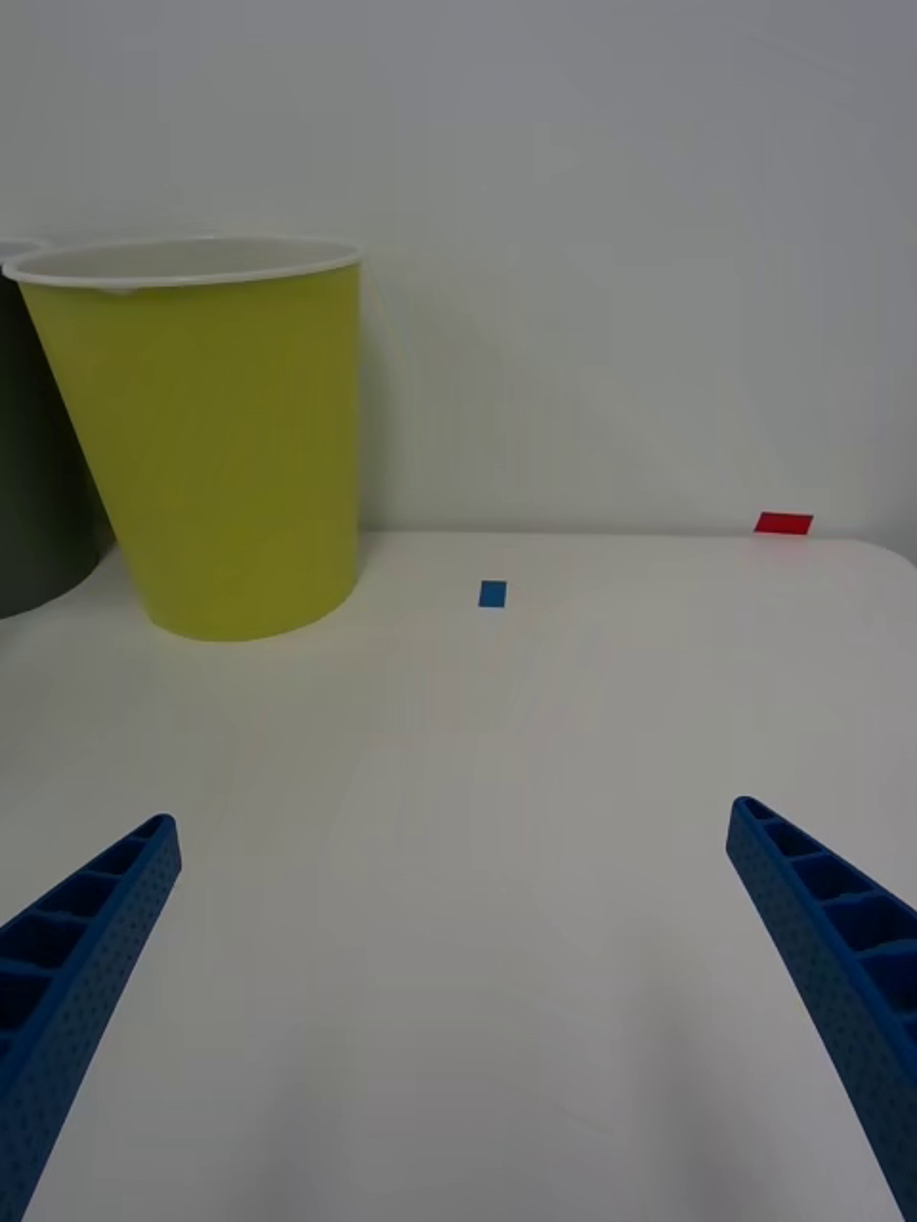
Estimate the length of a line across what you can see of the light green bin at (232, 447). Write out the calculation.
Real span: about 26.5 cm
Edges: (180, 239), (180, 634)
Span in the image = 634 - 239 = 395 px
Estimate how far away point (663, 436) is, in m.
0.57
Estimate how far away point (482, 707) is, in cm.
43.2
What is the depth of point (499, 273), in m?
0.52
